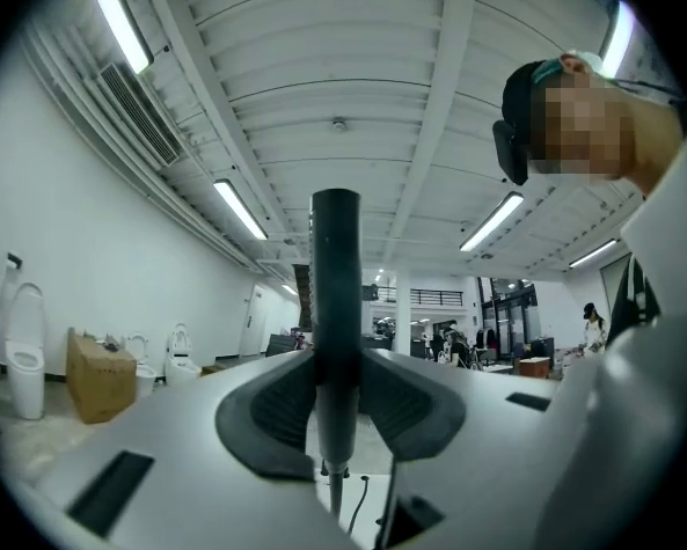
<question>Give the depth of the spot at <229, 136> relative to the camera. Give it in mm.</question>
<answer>The spot at <229, 136> sits about 1019 mm away.</answer>
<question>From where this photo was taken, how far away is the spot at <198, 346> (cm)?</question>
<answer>248.5 cm.</answer>
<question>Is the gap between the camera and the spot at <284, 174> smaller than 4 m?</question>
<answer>yes</answer>
